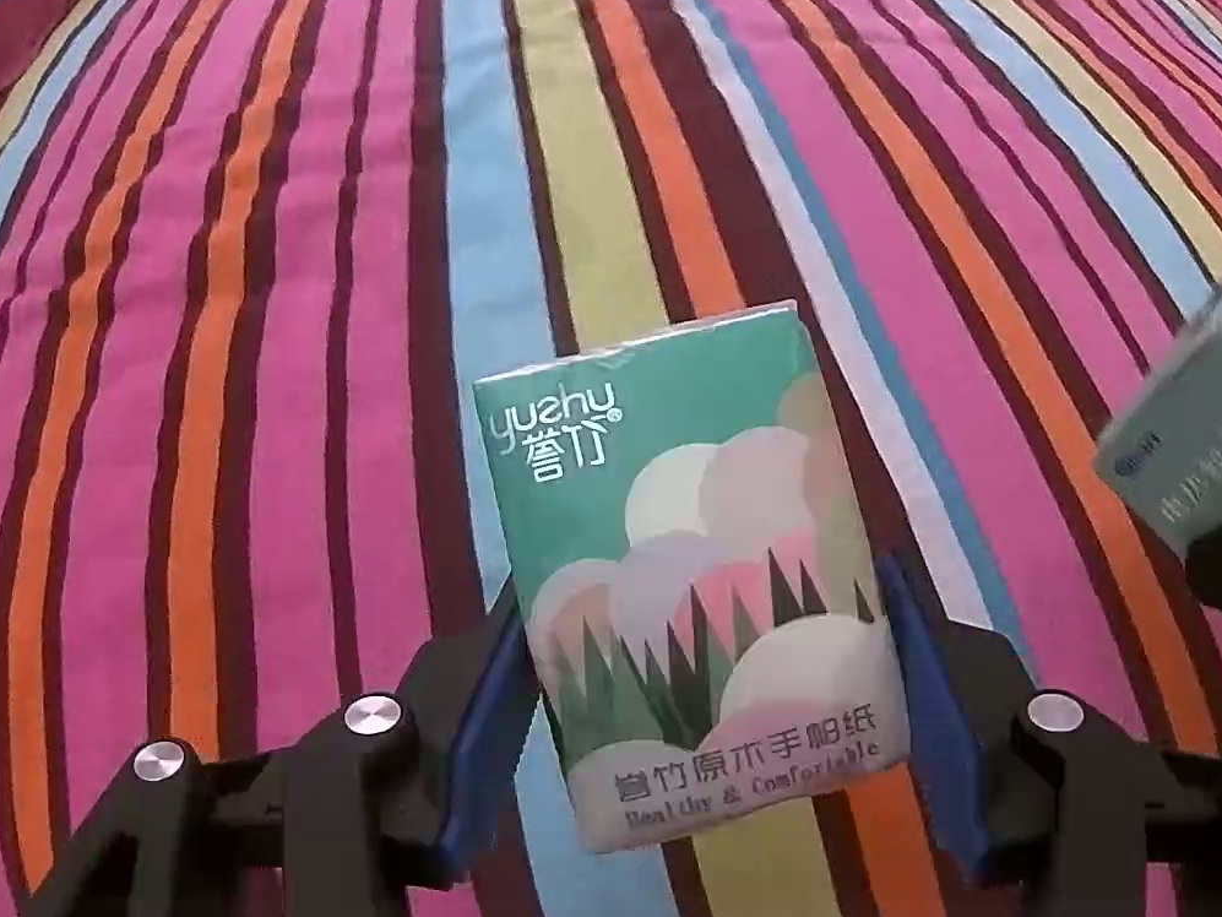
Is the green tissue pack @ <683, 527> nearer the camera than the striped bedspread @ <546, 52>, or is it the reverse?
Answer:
The green tissue pack
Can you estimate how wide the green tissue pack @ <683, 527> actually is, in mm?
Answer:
46mm
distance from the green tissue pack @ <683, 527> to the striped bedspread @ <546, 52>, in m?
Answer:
0.286m
